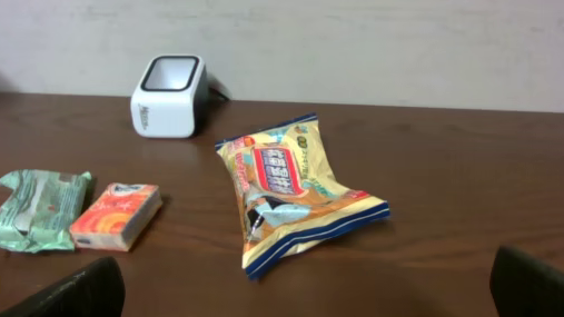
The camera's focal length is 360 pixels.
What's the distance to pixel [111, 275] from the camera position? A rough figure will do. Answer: 4 in.
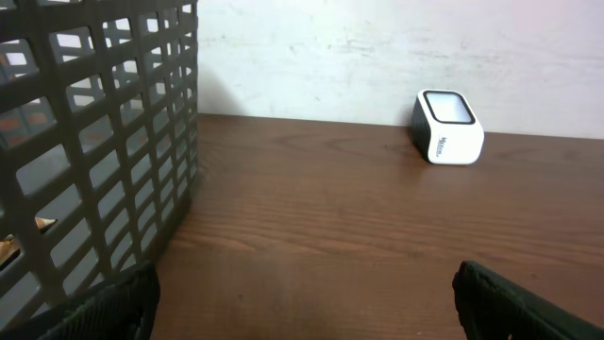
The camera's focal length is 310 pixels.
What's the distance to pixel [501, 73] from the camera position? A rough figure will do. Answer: 22 in.
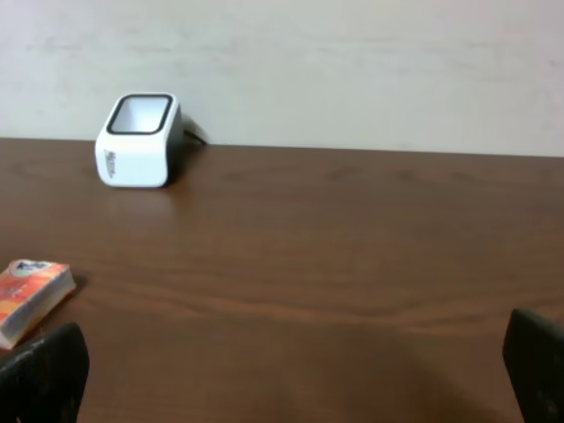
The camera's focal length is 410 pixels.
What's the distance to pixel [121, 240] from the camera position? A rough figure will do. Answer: 16 in.
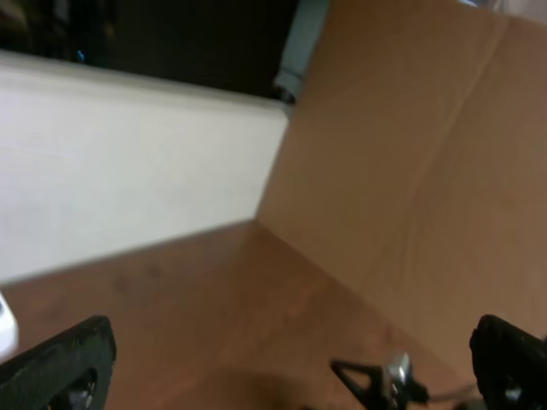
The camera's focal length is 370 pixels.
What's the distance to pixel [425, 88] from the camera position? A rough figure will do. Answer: 33 in.
